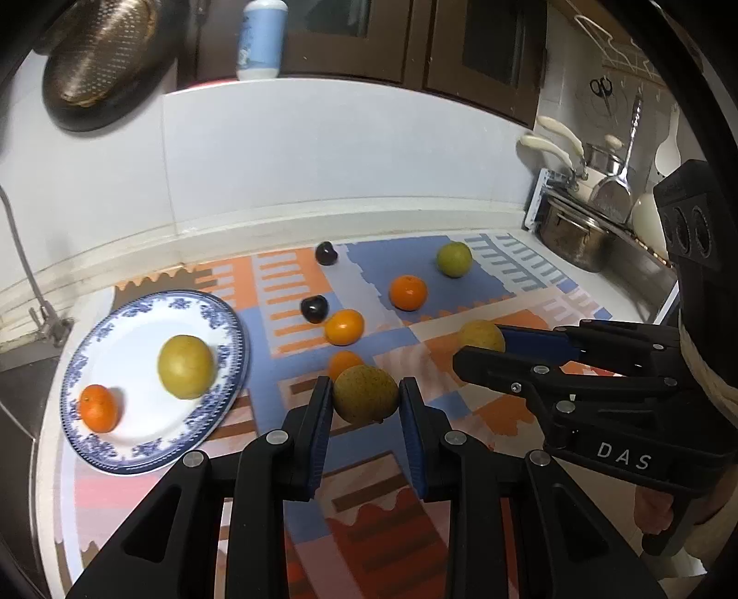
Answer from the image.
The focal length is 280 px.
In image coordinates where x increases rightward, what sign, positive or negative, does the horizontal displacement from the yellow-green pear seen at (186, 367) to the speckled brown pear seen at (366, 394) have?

positive

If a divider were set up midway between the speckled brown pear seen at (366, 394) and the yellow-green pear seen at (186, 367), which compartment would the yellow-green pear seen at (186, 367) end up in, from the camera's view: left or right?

left

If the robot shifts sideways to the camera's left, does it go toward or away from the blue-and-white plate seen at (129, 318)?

toward

